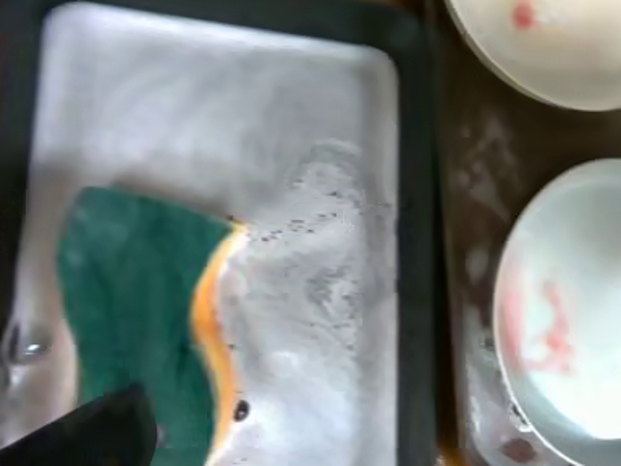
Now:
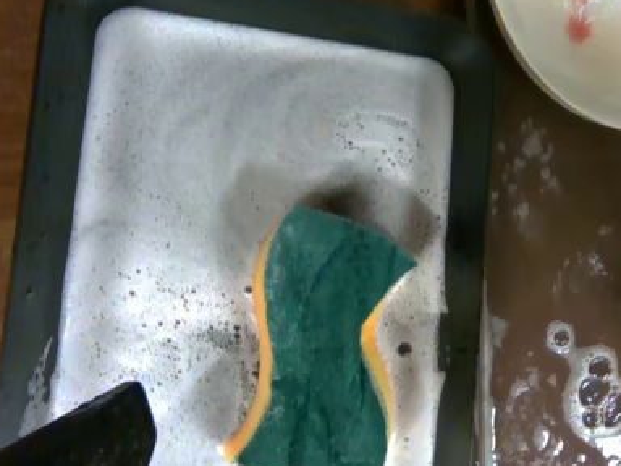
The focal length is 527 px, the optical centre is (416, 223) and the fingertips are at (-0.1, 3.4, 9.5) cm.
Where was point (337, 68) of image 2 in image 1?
[286, 60]
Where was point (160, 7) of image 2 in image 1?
[108, 1]
